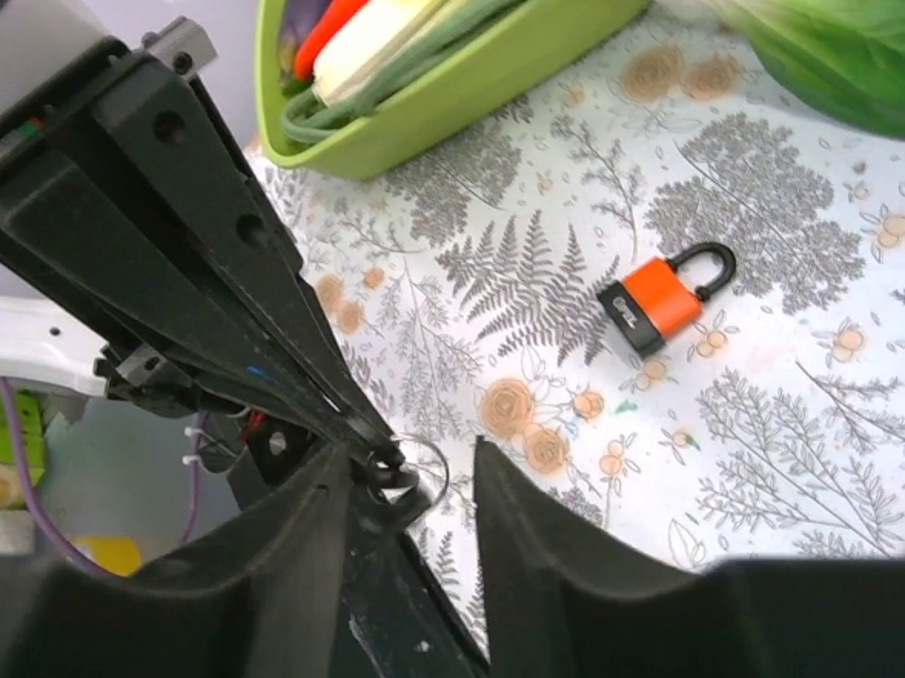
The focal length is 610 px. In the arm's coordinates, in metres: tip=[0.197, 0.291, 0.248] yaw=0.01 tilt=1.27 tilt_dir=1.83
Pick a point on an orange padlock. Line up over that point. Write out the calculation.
Orange padlock: pixel (659, 305)
Going straight down, the gripper lands at: (680, 517)
Gap right in the picture: about 0.009 m (measured in the arm's xy plane; from this camera angle, the point appears left of the landing spot)
Gap up in the picture: about 0.113 m
Picture right, in the arm's axes = (cos(yaw), sin(yaw)) = (cos(0.01), sin(0.01)) = (1.000, 0.010)
Picture up, in the arm's axes = (-sin(yaw), cos(yaw)) = (-0.010, 1.000)
Move = gap right * picture right + gap up * picture up = 0.009 * (1.000, 0.010) + 0.113 * (-0.010, 1.000) = (0.008, 0.113) m
Target = tip + move = (0.197, 0.291) + (0.008, 0.113) = (0.205, 0.404) m
Length of the move = sqrt(0.008^2 + 0.113^2) = 0.113 m
Lined up before the move (within 0.02 m)? 0.113 >= 0.02, so no
